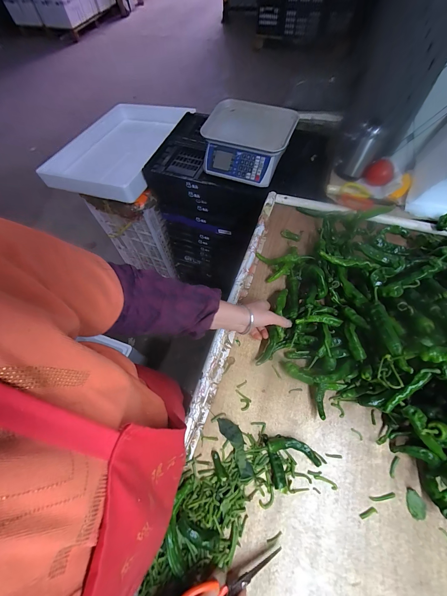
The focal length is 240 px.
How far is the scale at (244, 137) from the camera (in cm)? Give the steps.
Edge pixels: (200, 129), (285, 150)
Real size ≈ 29.6 cm
Size in pixels = √((285 - 200)² + (150 - 129)²) = 88 px
Depth = focal length · real size / size in pixels = 240 · 29.6 / 88 = 80.7 cm
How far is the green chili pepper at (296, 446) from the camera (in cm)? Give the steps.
Edge pixels: (266, 440), (322, 459)
Real size ≈ 10.6 cm
Size in pixels = √((322 - 266)² + (459 - 440)²) = 59 px
Depth = focal length · real size / size in pixels = 240 · 10.6 / 59 = 43.1 cm
